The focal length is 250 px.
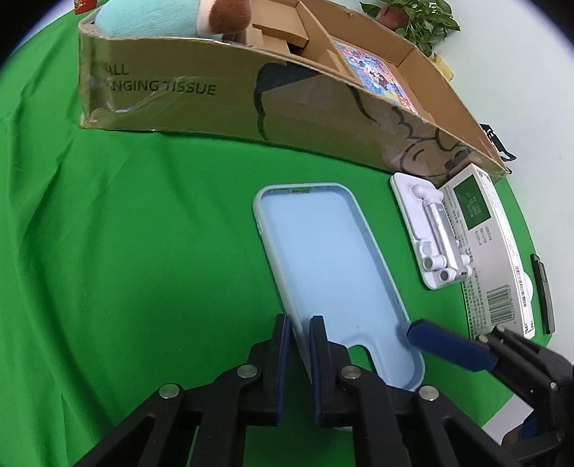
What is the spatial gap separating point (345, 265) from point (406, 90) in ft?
1.264

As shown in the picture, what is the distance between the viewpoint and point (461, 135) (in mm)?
290

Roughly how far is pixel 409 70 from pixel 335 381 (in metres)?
0.532

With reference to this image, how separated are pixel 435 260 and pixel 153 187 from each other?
202mm

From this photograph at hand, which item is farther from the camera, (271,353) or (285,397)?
(285,397)

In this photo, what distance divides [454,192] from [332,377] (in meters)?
0.237

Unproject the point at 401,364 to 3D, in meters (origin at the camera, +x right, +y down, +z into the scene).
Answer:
(0.075, 0.086, 0.138)

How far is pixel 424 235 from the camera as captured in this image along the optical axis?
187 millimetres

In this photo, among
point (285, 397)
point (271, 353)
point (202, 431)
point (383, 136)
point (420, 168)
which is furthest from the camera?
point (420, 168)

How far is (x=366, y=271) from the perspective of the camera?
0.522ft

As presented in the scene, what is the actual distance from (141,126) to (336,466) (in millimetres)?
246

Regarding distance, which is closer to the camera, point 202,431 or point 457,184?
point 202,431

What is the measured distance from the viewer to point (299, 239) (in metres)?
0.153

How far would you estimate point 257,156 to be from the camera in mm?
171

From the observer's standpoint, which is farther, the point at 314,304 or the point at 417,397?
the point at 314,304

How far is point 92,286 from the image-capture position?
3.88 inches

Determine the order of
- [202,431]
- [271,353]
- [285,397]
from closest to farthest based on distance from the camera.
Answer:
[202,431] → [271,353] → [285,397]

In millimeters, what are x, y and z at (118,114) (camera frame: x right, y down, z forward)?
(-109, -79, 122)

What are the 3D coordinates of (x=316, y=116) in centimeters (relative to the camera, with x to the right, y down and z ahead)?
(1.9, -7.8, 15.5)

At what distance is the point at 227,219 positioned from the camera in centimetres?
14.3

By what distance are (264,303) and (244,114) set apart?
0.116 meters

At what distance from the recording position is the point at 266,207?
0.155 metres

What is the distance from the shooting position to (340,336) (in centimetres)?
13.3
